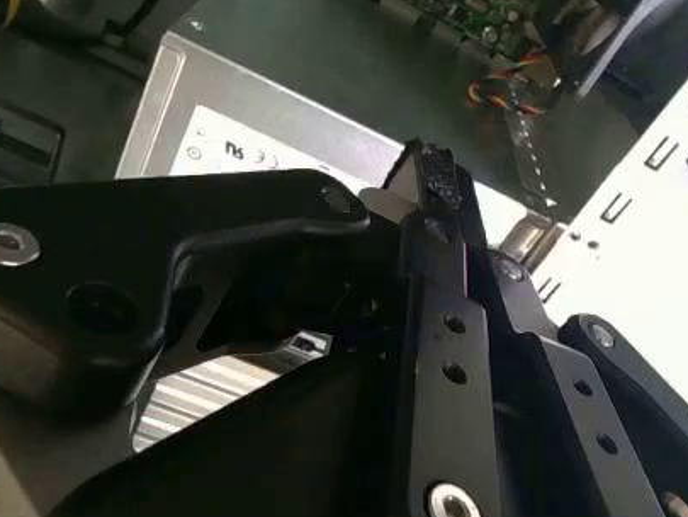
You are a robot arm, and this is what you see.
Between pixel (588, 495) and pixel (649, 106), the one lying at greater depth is pixel (649, 106).
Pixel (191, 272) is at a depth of 8.9 centimetres.
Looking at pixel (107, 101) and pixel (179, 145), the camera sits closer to pixel (179, 145).
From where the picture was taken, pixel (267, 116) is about 21.5 centimetres away.
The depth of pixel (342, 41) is 26.4 centimetres.
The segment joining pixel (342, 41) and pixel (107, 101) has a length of 14.0 centimetres.
